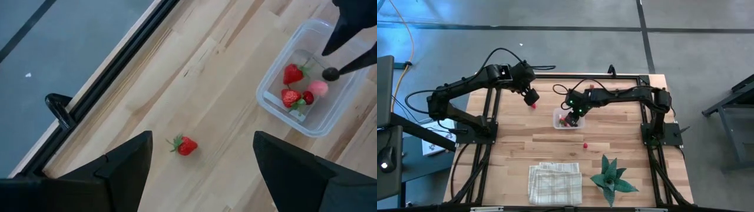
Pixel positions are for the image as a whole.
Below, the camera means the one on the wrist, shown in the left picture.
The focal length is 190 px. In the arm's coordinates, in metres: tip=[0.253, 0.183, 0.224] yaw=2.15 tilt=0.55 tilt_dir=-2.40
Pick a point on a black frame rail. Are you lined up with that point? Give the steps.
Black frame rail: at (105, 76)
Spot straight below the gripper: (209, 144)
Error right in the picture ≈ -0.194 m
Error up in the picture ≈ 0.126 m
Picture right, in the arm's axes = (cos(yaw), sin(yaw)) = (cos(2.15), sin(2.15)) = (-0.547, 0.837)
Picture up, in the arm's axes = (-sin(yaw), cos(yaw)) = (-0.837, -0.547)
Move = error right × picture right + error up × picture up = -0.194 × (-0.547, 0.837) + 0.126 × (-0.837, -0.547) = (0.001, -0.231) m
Goal = tip + move = (0.253, 0.183) + (0.001, -0.231) = (0.254, -0.048) m
Length of the move = √(0.001² + (-0.231)²) = 0.231 m
Lined up (within 0.02 m)? 0.231 ≥ 0.02, so no
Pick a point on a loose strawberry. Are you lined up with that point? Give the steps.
Loose strawberry: at (186, 146)
Spot straight below the gripper: (209, 144)
Error right in the picture ≈ -0.039 m
Error up in the picture ≈ -0.005 m
Picture right, in the arm's axes = (cos(yaw), sin(yaw)) = (cos(2.15), sin(2.15)) = (-0.547, 0.837)
Picture up, in the arm's axes = (-sin(yaw), cos(yaw)) = (-0.837, -0.547)
Move = error right × picture right + error up × picture up = -0.039 × (-0.547, 0.837) + (-0.005) × (-0.837, -0.547) = (0.026, -0.030) m
Goal = tip + move = (0.253, 0.183) + (0.026, -0.030) = (0.279, 0.153) m
Length of the move = √(0.026² + (-0.030)²) = 0.040 m
Lined up (within 0.02 m)? 0.040 ≥ 0.02, so no
